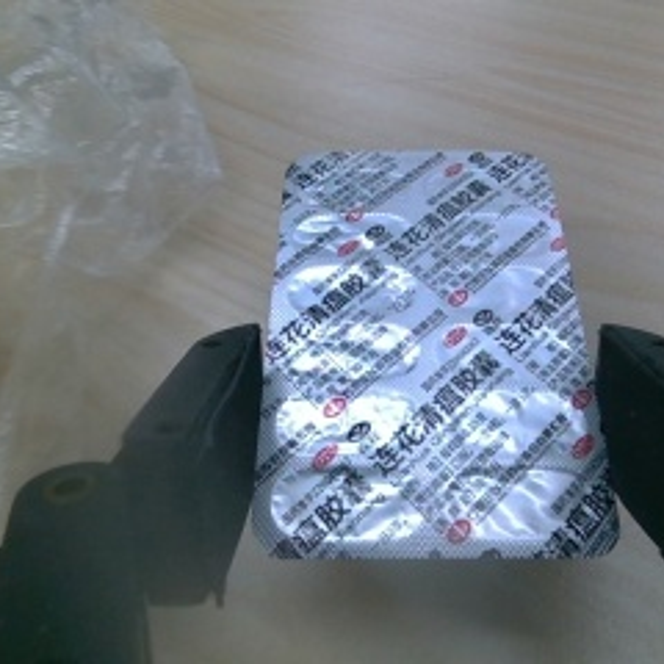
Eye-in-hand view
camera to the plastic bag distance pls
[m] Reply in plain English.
0.133m.
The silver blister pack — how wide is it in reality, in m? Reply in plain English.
Roughly 0.050m.
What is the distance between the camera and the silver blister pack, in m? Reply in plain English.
I'd estimate 0.084m.
